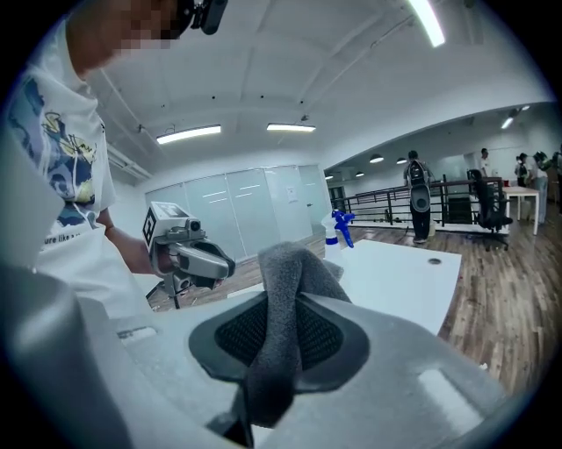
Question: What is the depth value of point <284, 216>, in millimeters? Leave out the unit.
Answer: 3725

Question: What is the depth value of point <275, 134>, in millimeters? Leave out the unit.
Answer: 3560

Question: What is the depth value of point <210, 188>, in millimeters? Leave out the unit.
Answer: 2961

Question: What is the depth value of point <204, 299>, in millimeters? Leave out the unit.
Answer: 1726

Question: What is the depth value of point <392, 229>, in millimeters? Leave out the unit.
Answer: 2714

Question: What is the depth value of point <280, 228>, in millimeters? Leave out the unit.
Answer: 3684

